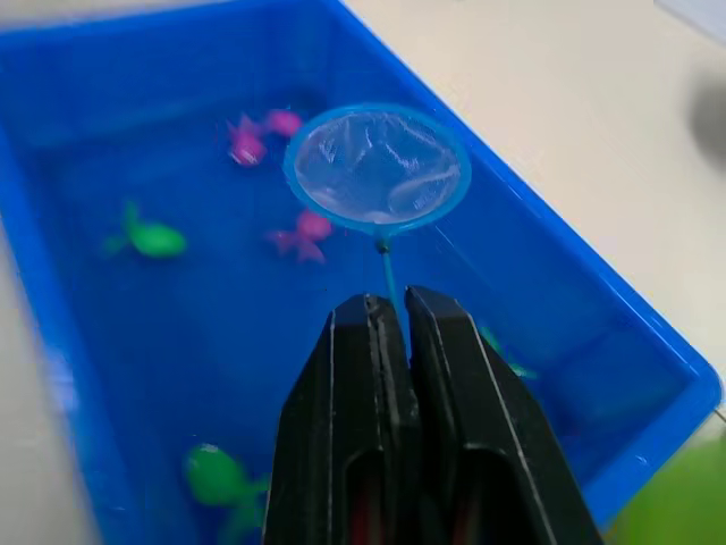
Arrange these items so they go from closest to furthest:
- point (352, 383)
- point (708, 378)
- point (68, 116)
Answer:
point (352, 383)
point (708, 378)
point (68, 116)

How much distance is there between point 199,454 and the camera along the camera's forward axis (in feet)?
0.573

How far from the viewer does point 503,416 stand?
0.195ft

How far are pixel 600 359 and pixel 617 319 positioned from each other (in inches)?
0.85

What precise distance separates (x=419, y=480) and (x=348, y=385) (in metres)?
0.017

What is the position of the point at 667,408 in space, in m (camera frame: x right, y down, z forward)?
(0.111, 0.051, 0.160)

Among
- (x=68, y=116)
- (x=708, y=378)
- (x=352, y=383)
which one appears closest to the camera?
(x=352, y=383)

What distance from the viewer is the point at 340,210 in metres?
0.167

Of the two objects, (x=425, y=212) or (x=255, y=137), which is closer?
(x=425, y=212)

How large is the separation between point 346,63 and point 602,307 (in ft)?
0.673

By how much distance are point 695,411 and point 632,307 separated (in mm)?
43

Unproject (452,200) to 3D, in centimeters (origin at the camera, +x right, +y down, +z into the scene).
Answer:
(3.3, -2.6, 16.9)

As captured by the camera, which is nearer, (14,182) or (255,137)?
(14,182)

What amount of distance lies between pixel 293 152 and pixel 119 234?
0.114 m

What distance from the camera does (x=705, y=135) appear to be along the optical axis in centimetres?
40.0

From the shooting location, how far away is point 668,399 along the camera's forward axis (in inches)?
6.64

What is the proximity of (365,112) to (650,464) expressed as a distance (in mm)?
169

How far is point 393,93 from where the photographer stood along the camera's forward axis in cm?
24.8

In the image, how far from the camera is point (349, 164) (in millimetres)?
185

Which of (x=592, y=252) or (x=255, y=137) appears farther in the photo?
(x=255, y=137)

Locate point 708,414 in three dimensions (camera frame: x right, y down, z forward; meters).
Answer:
(0.123, 0.053, 0.157)

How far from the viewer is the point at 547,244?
20.0 cm

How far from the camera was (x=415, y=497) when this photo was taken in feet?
0.204
